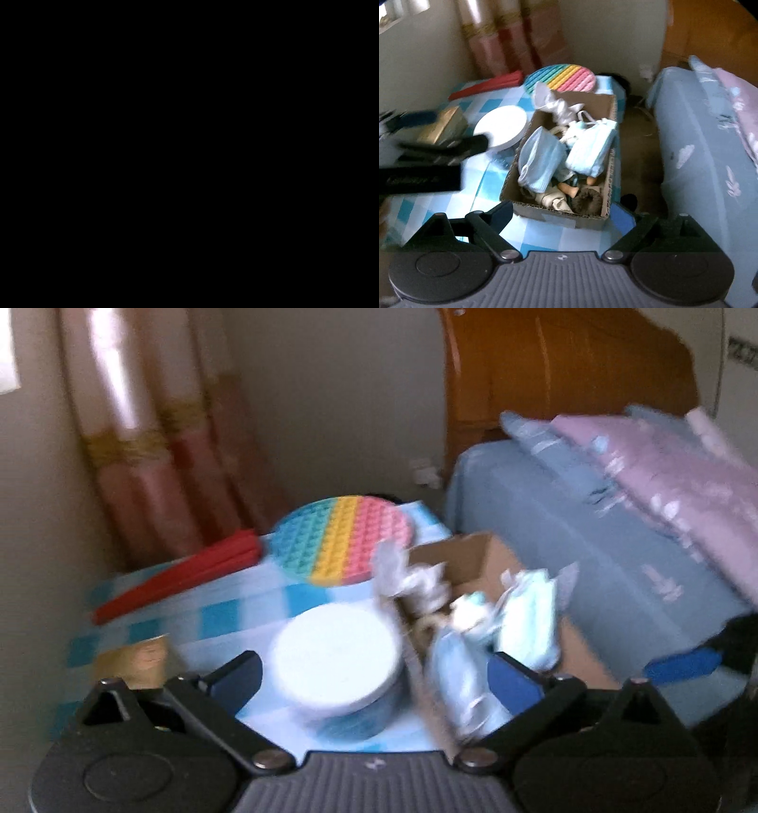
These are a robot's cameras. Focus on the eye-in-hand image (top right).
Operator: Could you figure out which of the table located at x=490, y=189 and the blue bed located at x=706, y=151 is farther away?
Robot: blue bed
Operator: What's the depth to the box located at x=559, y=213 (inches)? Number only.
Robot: 7.4
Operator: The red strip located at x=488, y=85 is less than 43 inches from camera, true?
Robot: Yes
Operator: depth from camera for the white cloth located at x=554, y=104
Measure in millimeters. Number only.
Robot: 286
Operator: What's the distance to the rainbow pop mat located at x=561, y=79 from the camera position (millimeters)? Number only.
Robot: 441
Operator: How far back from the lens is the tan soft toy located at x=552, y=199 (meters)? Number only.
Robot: 0.231
